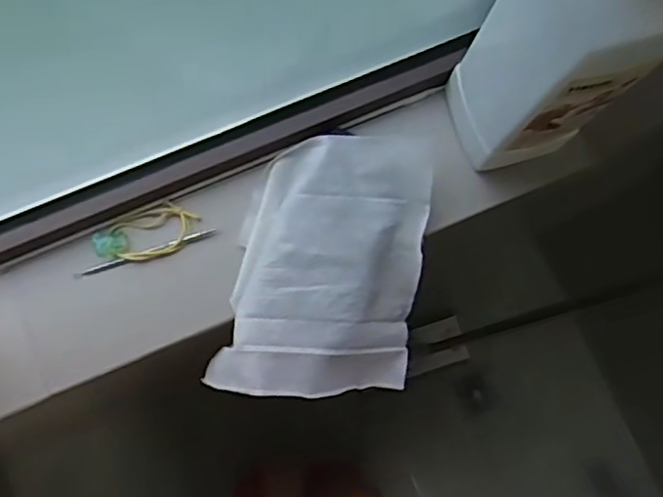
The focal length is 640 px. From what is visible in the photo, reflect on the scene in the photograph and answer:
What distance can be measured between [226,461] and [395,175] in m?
1.004

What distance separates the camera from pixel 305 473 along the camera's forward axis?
1275 mm

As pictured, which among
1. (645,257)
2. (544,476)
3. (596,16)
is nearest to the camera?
(596,16)

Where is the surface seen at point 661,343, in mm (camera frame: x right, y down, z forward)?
(571, 164, 1134)

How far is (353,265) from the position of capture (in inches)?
18.33

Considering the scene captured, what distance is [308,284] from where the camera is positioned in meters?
0.452

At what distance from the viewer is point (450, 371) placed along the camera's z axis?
59.50 inches

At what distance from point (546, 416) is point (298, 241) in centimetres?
108.5

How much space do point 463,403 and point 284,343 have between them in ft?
3.732

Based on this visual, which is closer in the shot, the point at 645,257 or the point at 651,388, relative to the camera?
the point at 645,257

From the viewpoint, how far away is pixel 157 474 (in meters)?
1.318

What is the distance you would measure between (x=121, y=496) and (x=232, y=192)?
1055mm

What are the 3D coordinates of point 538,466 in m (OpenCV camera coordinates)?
(0.437, 0.462, 1.380)

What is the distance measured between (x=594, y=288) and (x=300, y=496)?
0.695 metres

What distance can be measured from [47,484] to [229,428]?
388mm

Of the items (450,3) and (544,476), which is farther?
(544,476)

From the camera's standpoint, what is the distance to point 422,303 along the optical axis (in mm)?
1588

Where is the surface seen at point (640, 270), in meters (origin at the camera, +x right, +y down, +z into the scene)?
(0.493, 0.036, 1.042)

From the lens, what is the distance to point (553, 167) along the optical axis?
1.688 ft

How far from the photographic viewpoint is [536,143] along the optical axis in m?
0.465

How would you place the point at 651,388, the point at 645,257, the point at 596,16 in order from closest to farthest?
the point at 596,16, the point at 645,257, the point at 651,388

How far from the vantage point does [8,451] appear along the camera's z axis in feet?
4.171
